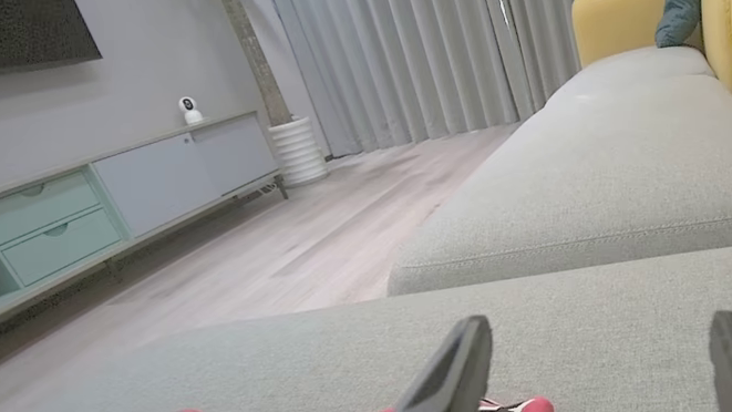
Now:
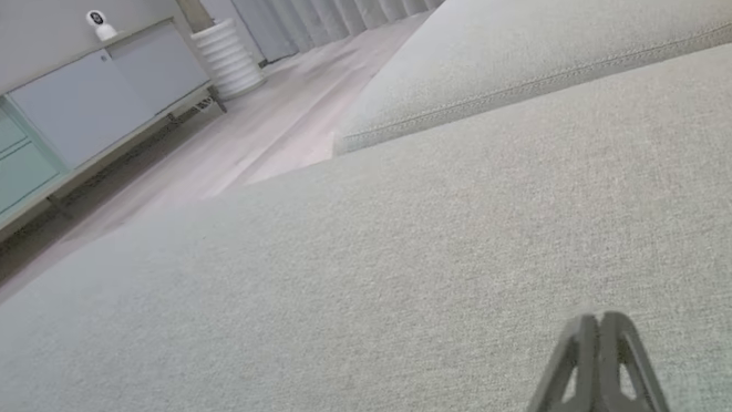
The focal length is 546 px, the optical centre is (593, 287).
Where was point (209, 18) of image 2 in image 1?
[289, 114]
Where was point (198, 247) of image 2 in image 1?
[257, 390]
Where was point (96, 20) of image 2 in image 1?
[187, 106]
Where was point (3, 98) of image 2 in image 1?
[88, 166]
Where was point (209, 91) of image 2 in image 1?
[275, 178]
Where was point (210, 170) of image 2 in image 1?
[262, 254]
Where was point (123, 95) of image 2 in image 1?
[196, 175]
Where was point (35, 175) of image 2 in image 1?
[99, 239]
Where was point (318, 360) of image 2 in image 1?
out of view
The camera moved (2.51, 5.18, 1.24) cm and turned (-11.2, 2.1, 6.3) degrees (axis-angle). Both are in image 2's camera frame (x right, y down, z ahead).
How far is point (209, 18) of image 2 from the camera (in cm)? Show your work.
In image 1: (289, 114)
Lens distortion: too large to triangulate
Depth: about 302.6 cm
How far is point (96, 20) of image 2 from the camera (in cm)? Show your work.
In image 1: (187, 106)
Lens distortion: too large to triangulate
Depth: about 246.4 cm
